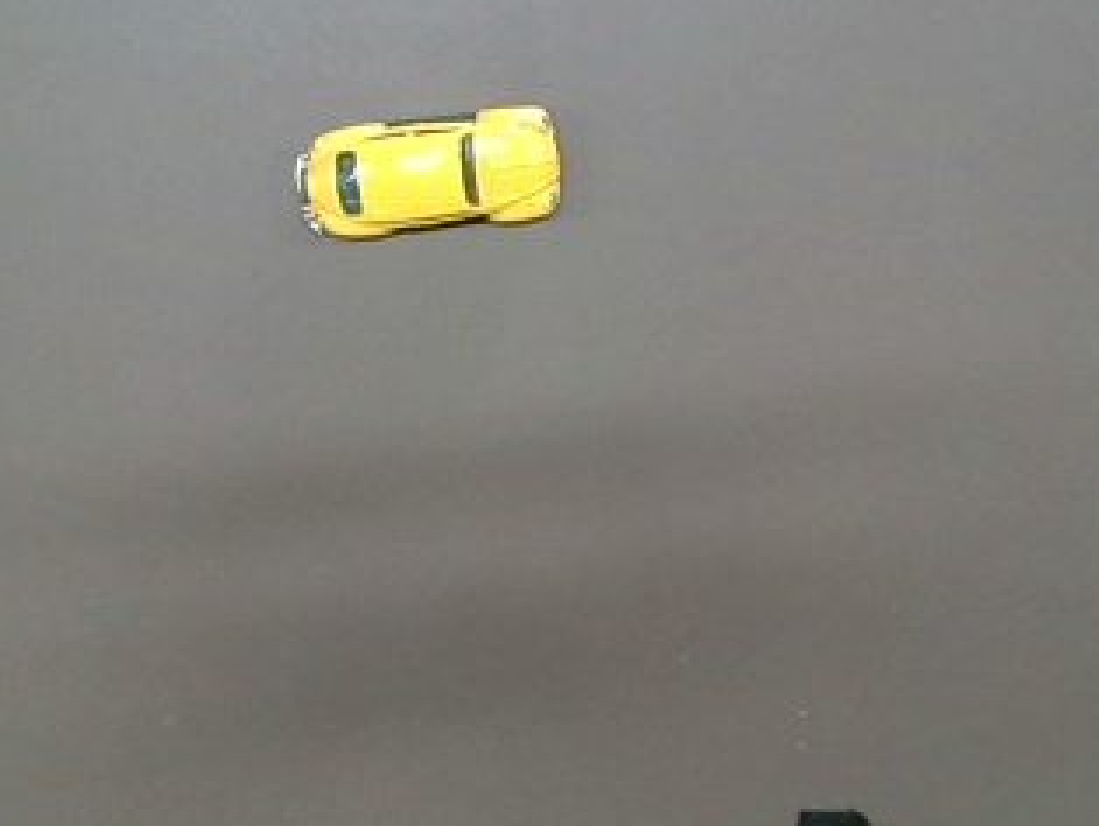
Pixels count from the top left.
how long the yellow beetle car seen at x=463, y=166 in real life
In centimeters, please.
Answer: 11 centimeters
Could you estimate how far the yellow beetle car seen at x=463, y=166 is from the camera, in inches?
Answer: 22 inches
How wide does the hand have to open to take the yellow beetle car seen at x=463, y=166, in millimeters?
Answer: 43 millimeters
